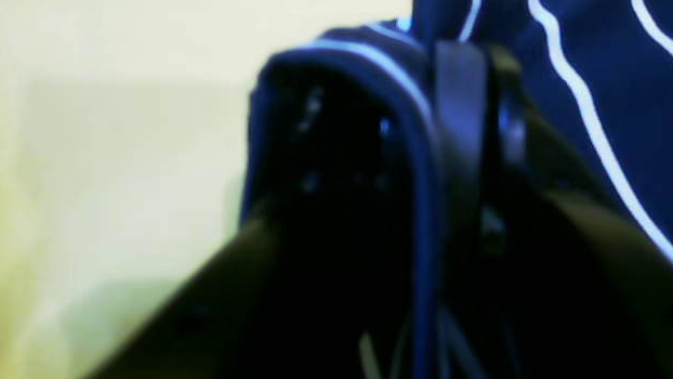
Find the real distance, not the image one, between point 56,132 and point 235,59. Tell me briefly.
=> About 4.3 cm apart.
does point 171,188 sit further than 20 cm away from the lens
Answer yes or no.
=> no
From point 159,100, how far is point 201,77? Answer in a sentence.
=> My estimate is 1.1 cm.
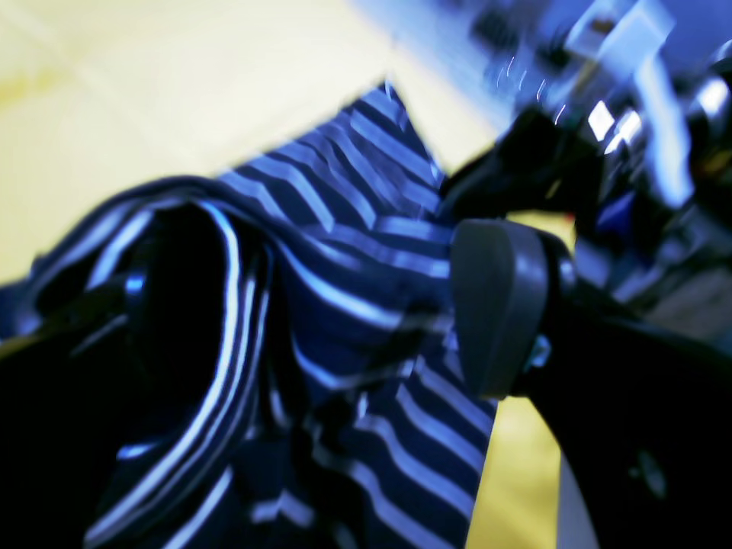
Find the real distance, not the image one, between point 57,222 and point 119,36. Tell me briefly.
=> About 15.7 cm apart.
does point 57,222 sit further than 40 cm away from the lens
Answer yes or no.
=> no
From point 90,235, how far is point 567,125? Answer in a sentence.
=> My estimate is 26.9 cm.
